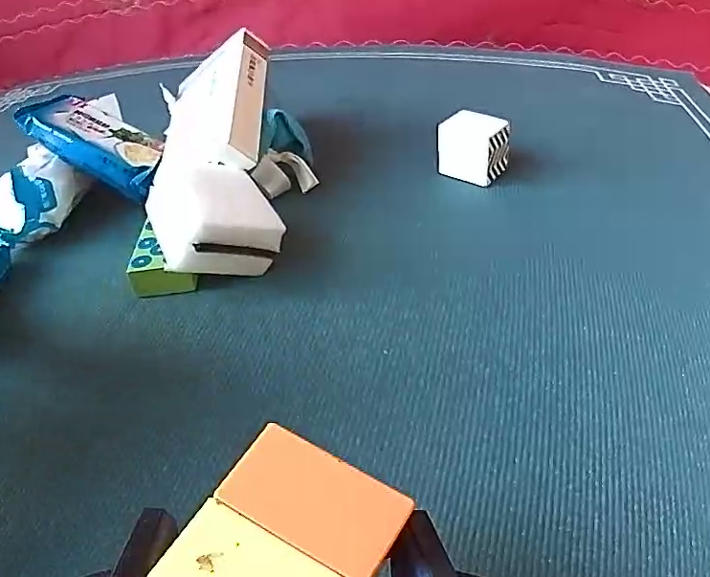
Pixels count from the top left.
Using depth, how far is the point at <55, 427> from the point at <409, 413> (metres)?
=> Somewhere around 0.130 metres.
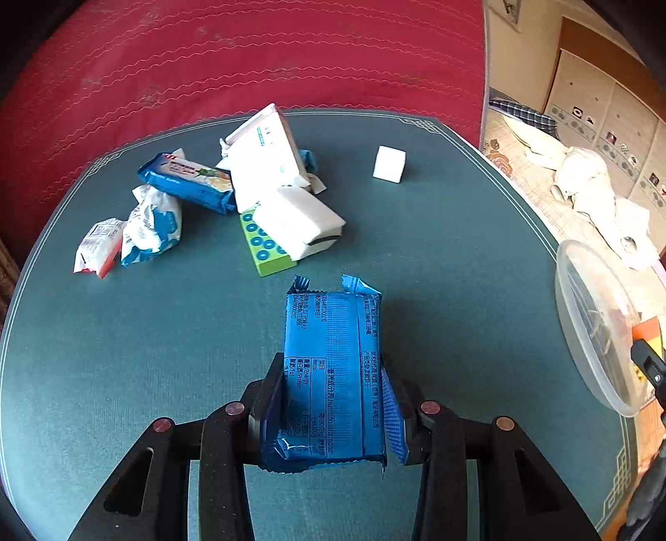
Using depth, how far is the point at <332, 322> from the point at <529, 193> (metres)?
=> Somewhere around 1.042 metres.
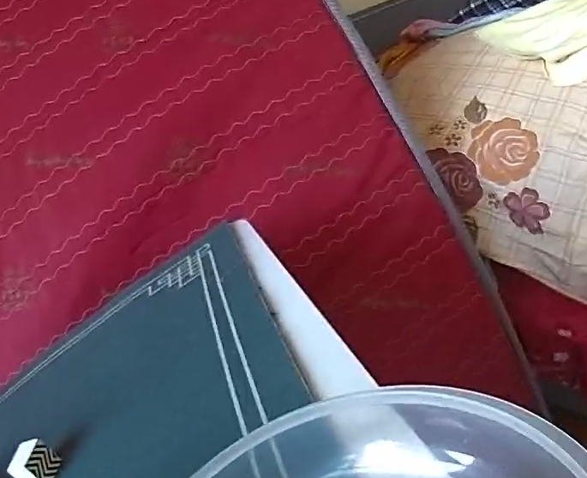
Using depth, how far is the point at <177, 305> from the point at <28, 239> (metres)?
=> Somewhere around 0.356 metres.
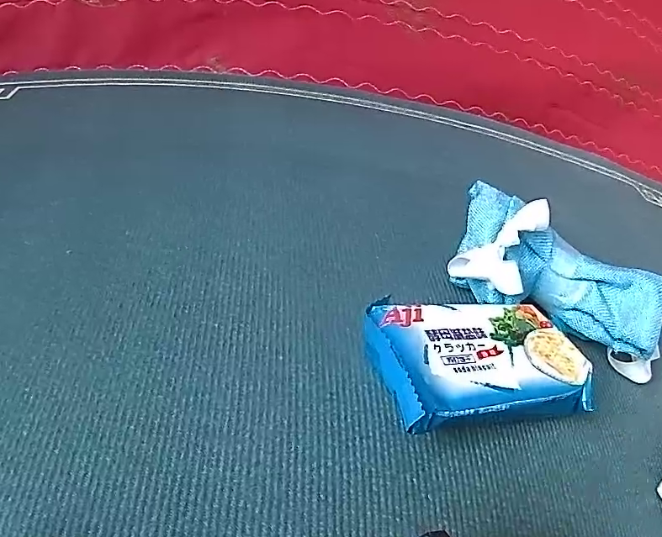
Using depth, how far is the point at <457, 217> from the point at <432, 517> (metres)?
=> Somewhere around 0.183 metres.
